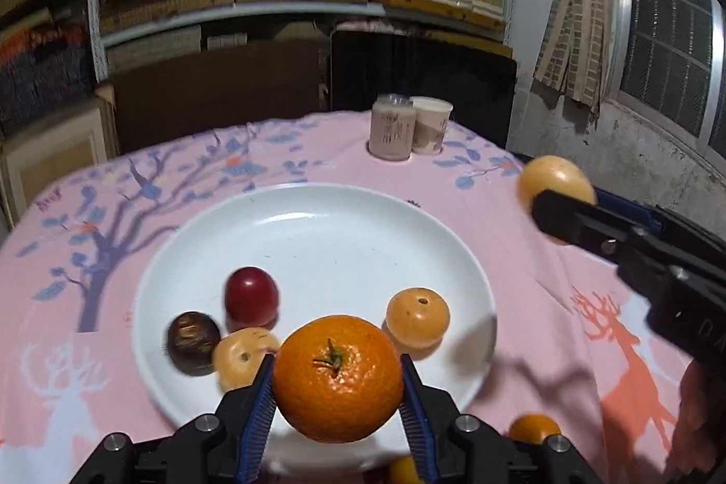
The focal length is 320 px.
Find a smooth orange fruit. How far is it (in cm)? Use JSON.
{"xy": [336, 374], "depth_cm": 9.0}
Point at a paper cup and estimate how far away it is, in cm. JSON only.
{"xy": [431, 110], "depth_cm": 40.8}
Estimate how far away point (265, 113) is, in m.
1.117
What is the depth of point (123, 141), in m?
0.942
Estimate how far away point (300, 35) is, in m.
1.020
